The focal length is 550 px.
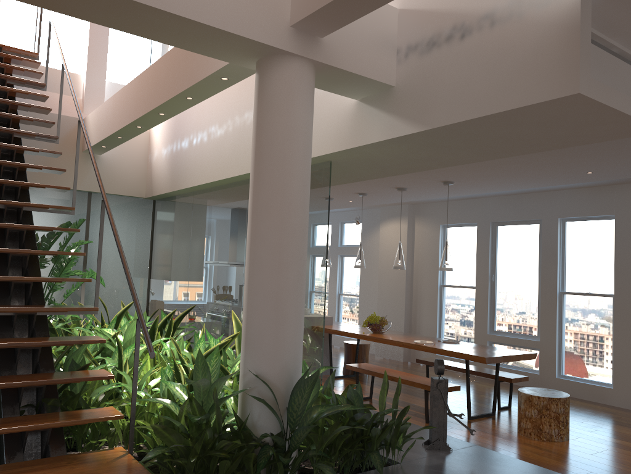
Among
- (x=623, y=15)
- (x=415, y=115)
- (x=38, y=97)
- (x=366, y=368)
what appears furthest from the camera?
(x=366, y=368)

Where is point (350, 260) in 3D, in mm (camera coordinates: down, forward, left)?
(477, 10998, -713)

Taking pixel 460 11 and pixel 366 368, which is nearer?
pixel 460 11

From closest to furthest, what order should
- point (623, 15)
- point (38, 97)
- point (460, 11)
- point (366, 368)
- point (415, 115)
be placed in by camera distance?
point (623, 15), point (460, 11), point (415, 115), point (38, 97), point (366, 368)

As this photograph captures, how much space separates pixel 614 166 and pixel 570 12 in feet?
9.85

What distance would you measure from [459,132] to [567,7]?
83cm

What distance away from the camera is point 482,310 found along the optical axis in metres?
8.26

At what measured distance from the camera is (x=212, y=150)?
5.22 m

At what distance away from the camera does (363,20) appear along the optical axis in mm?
3109

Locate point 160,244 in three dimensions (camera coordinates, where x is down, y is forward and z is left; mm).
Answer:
(92, 6557, 1860)

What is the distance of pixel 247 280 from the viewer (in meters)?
2.84

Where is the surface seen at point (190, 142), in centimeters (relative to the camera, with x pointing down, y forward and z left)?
(-98, 567, 129)

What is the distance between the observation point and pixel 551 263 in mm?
7425

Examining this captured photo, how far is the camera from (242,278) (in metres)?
4.88

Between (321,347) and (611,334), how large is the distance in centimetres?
468

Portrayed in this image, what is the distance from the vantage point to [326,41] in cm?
295

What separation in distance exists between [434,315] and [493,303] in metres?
1.13

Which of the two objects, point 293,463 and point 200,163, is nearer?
point 293,463

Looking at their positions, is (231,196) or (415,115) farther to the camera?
(231,196)

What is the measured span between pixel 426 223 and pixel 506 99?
675cm

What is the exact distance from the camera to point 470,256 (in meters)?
8.65

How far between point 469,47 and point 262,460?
7.50 feet

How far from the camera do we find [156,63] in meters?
4.43
